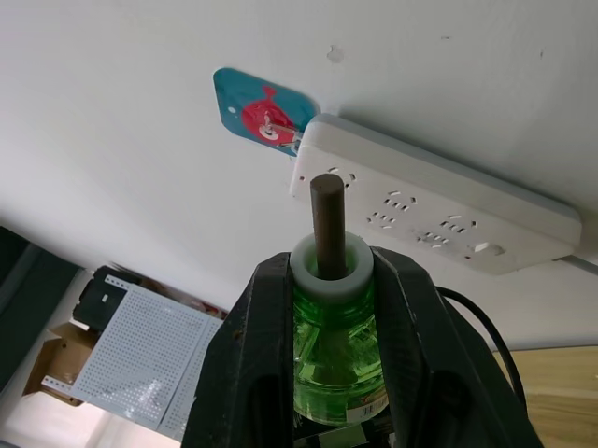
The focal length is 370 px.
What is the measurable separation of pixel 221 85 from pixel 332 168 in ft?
0.319

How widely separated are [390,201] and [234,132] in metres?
0.137

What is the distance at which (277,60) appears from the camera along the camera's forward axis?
0.218 meters

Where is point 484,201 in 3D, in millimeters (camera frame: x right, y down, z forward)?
(109, -12, 214)

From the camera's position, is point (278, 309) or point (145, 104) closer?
point (278, 309)

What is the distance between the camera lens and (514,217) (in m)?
0.215

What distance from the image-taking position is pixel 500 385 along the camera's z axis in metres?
0.061

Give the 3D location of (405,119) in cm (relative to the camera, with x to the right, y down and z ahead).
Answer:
(6.3, -6.2, 21.7)

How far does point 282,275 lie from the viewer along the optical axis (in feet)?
0.263

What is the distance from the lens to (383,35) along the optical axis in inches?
6.92

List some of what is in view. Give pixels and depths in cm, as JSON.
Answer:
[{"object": "dark wick", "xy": [327, 218], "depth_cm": 8.0}]

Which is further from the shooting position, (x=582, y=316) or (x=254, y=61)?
(x=582, y=316)

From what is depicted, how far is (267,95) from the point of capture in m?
0.244

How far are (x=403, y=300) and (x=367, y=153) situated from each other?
0.156 metres

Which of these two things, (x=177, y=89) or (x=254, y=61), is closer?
(x=254, y=61)

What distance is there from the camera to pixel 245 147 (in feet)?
1.045

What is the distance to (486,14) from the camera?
151 millimetres

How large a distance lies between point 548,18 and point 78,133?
18.27 inches
